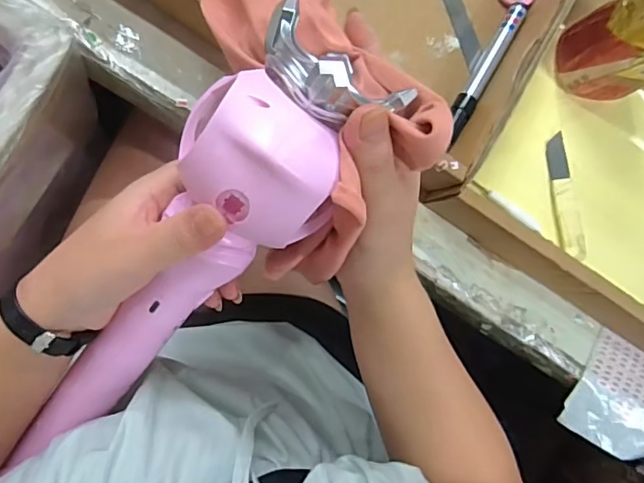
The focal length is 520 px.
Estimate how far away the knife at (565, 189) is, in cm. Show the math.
Edges: (556, 132), (579, 261)
True size parallel to the image plane ≈ 10.8 cm
Size in the image = sqrt((579 - 556)^2 + (261 - 132)^2) = 131 px
Depth = focal length * true size / size in the image = 520 * 10.8 / 131 = 42.9 cm
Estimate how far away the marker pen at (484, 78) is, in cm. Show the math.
Edges: (527, 6), (449, 146)
True size parallel to the image plane ≈ 13.1 cm
Size in the image = sqrt((527 - 449)^2 + (146 - 6)^2) = 160 px
Depth = focal length * true size / size in the image = 520 * 13.1 / 160 = 42.6 cm
